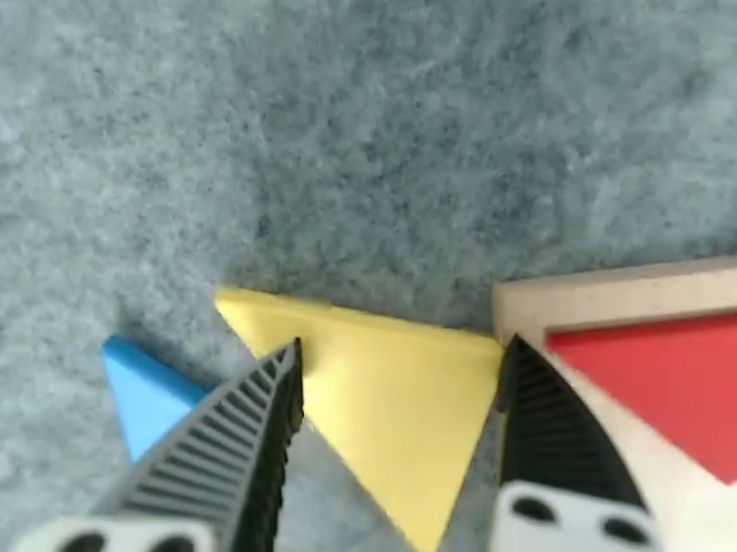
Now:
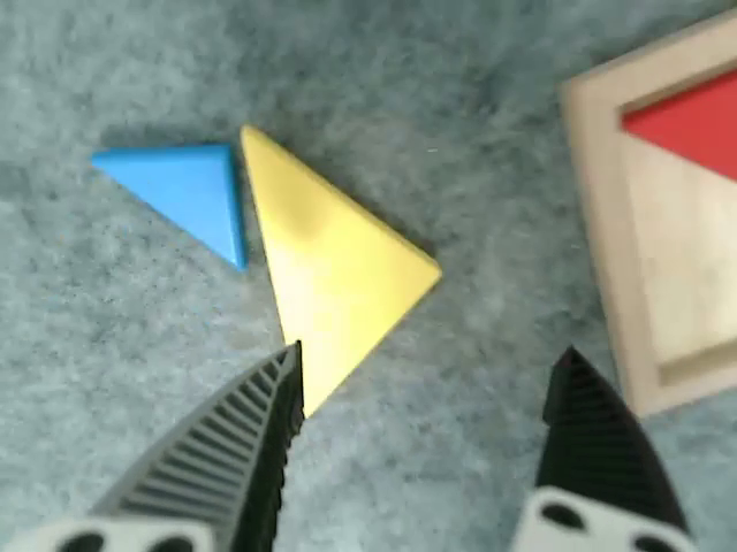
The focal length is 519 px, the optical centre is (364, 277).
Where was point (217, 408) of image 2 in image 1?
on the gripper
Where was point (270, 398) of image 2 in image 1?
on the gripper
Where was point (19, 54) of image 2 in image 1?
out of view
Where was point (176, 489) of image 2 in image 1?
on the gripper
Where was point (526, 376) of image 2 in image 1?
out of view
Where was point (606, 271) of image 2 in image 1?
out of view
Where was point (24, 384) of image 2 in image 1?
out of view
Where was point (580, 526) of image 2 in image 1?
on the gripper
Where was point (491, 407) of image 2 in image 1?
out of view
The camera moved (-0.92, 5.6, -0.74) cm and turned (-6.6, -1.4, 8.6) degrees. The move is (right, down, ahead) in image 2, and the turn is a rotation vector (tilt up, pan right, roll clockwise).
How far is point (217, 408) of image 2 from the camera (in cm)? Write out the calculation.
Same point in image 1: it moves with the camera, so can't triangulate
Estimated depth ≈ 9.9 cm
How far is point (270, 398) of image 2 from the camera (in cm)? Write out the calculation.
Same point in image 1: it moves with the camera, so can't triangulate
Estimated depth ≈ 10.3 cm
